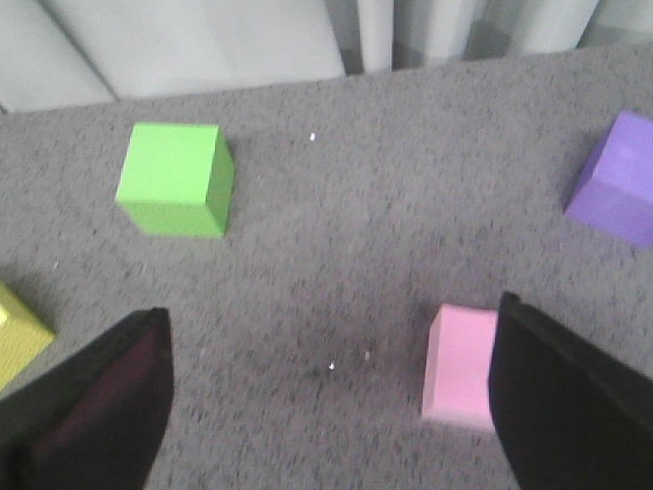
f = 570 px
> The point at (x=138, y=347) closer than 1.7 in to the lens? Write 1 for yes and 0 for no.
0
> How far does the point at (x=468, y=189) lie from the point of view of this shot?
Approx. 17.0 in
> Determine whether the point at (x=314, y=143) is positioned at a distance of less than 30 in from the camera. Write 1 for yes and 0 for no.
1
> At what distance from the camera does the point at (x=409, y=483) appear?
Approx. 14.2 in
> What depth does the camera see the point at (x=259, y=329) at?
Approx. 15.8 in
